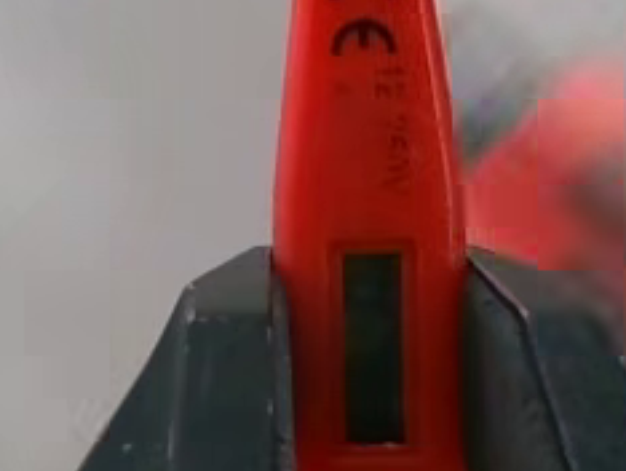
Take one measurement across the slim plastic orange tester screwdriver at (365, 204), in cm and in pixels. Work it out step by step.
Real size ≈ 1.5 cm
Opposite edges: (276, 205), (457, 203)
Size in pixels = sqrt((457 - 276)^2 + (205 - 203)^2) = 181 px
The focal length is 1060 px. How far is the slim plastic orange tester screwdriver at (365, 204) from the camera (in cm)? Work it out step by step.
Depth = focal length * real size / size in pixels = 1060 * 1.5 / 181 = 8.8 cm
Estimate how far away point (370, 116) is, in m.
0.086
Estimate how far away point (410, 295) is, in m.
0.087
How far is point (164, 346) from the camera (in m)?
0.080
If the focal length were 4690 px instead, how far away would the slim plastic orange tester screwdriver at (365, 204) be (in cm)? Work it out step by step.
Depth = focal length * real size / size in pixels = 4690 * 1.5 / 181 = 38.9 cm
